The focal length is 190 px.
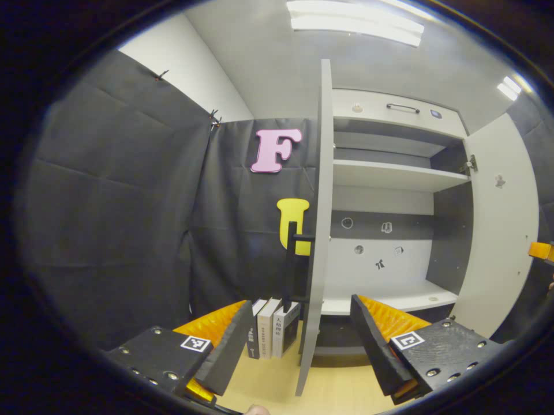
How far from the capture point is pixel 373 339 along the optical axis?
0.220 ft

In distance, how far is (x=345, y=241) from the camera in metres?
0.640

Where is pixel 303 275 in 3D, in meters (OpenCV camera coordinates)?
(0.126, 0.385, 0.849)

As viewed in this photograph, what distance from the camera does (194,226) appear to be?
0.974 m

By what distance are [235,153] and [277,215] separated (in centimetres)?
49.9

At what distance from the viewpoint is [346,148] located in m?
0.689

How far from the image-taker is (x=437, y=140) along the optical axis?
1.343 feet

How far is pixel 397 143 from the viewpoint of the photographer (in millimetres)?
538

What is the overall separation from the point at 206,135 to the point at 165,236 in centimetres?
77.3

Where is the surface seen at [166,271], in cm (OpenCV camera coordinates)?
(-67.6, 42.1, 90.2)

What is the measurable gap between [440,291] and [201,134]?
1.618 m

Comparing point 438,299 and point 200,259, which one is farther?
point 200,259

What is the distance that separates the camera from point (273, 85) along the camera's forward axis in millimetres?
1753

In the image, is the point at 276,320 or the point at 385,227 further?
the point at 385,227

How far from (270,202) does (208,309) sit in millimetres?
796

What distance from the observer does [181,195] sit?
100.0cm

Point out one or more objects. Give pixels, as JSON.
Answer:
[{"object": "shoe cabinet", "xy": [392, 172]}]

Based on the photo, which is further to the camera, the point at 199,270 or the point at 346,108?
the point at 199,270
